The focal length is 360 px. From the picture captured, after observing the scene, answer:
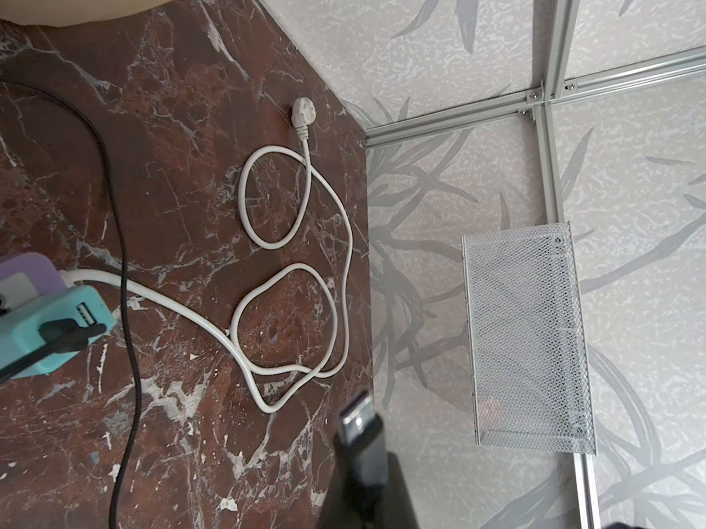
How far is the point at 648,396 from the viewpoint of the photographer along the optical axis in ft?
1.991

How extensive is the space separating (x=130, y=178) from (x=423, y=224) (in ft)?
2.013

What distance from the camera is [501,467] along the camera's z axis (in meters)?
0.691

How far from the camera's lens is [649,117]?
2.148ft

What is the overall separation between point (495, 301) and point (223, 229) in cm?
51.0

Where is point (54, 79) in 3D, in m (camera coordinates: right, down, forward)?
(-0.201, -0.117, 0.256)

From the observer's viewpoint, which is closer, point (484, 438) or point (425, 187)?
point (484, 438)

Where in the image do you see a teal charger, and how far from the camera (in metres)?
[41, 330], 0.169 metres

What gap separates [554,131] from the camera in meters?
0.702

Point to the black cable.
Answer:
(124, 264)

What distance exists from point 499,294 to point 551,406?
0.202 metres

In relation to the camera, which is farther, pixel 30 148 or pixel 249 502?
pixel 249 502

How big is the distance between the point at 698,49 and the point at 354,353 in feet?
2.590

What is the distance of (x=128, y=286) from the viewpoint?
0.939 feet

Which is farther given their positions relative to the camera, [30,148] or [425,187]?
[425,187]

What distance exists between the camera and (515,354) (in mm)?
658

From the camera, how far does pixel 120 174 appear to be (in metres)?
0.293

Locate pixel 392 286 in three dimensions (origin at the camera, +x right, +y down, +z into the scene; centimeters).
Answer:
(9.0, 4.6, 82.3)

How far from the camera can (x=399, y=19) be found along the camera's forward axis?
567 millimetres
